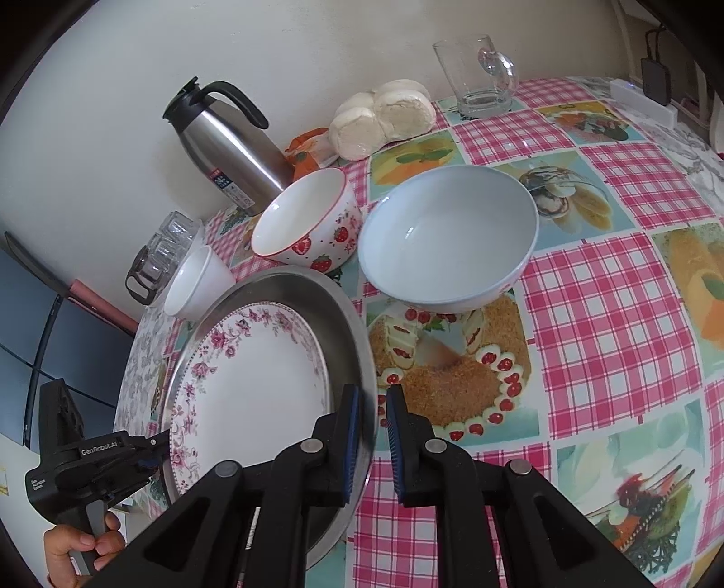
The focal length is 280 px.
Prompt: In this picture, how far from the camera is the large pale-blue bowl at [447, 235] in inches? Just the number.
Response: 7.3

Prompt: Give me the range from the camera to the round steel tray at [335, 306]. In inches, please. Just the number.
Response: 6.2

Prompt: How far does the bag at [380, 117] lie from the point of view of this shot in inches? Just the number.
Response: 11.5

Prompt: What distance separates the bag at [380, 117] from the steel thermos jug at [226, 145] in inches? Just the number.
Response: 9.5

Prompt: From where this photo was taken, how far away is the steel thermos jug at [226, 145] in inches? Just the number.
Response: 13.1

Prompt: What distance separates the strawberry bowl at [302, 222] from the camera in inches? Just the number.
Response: 11.6

